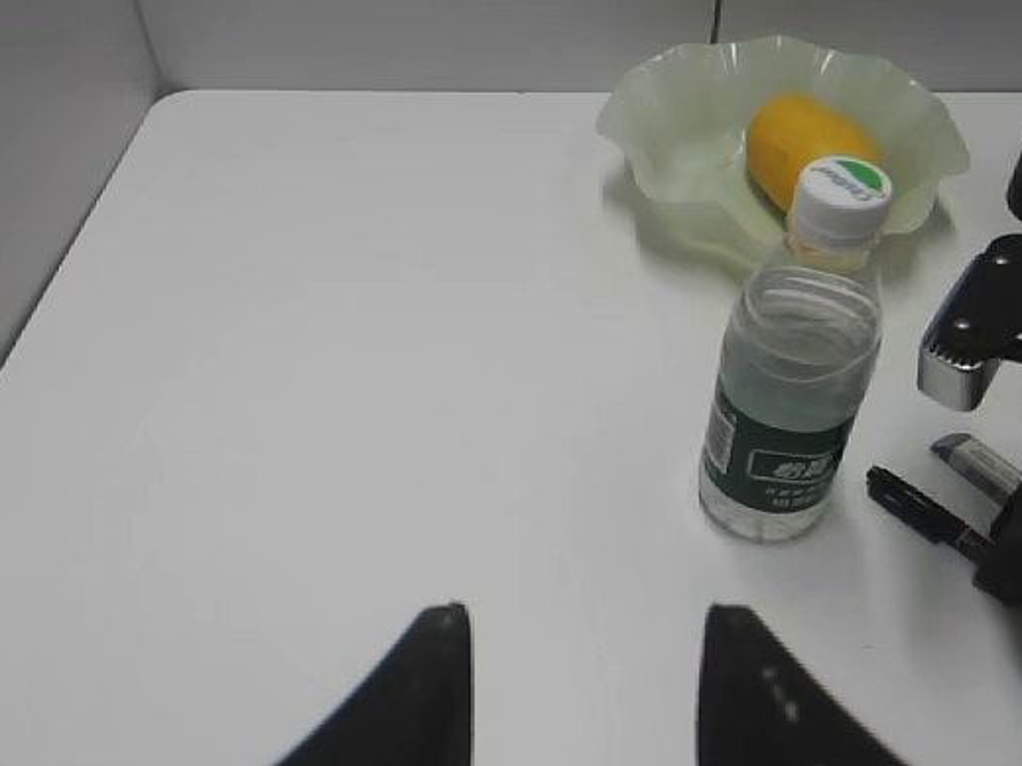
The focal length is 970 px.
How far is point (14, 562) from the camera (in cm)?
40.8
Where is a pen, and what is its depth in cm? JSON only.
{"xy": [891, 491], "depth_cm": 43.0}
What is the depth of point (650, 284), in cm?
53.8
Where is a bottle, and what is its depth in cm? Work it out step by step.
Location: (804, 325)
Endpoints: (730, 324), (872, 372)
Span in the image = √((872 − 730)² + (372 − 324)²) = 150 px
Real span ≈ 5.3 cm
Distance = focal length × real span / span in the image = 970 × 5.3 / 150 = 34.3 cm
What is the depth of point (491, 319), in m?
0.516
